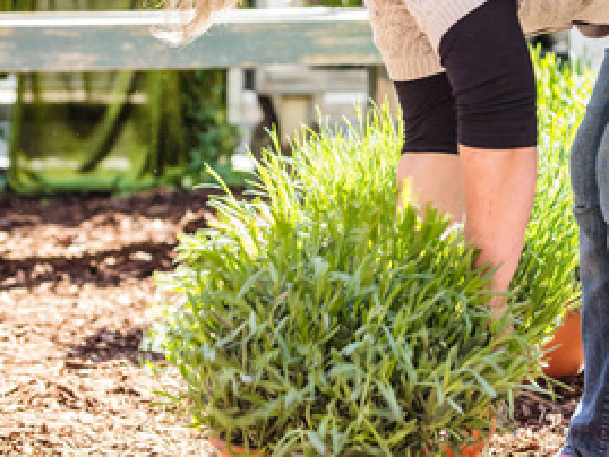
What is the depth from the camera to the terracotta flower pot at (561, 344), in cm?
402.2
